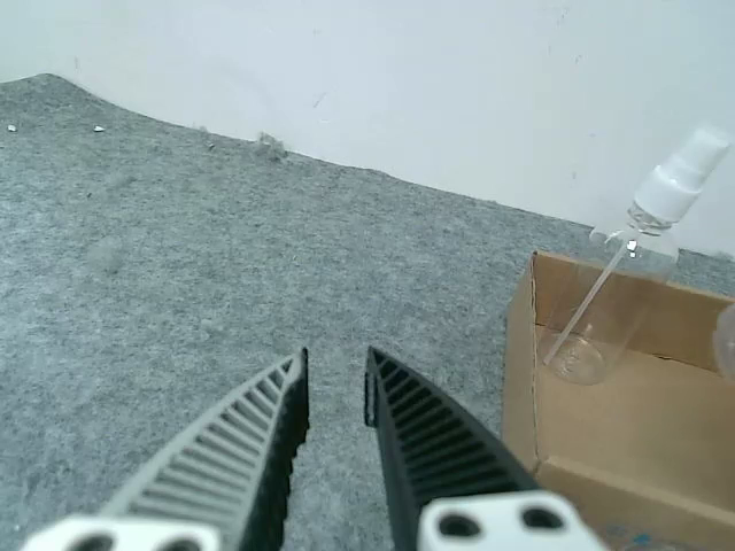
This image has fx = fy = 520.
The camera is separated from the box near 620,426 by twenty-eight centimetres.
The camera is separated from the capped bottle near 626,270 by twenty-six centimetres.
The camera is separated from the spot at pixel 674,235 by forty-five centimetres.
